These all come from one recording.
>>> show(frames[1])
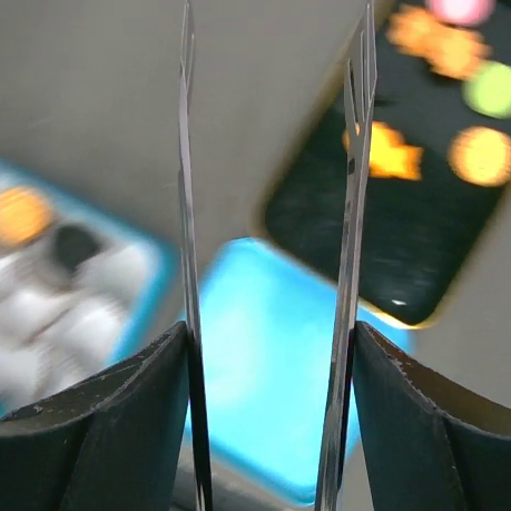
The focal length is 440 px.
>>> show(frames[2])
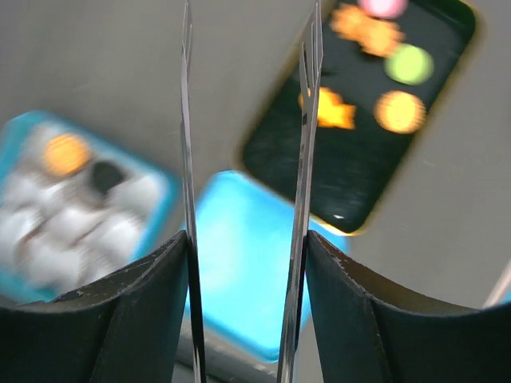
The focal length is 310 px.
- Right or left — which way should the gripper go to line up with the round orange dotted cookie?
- left
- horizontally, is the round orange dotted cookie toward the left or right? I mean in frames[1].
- left
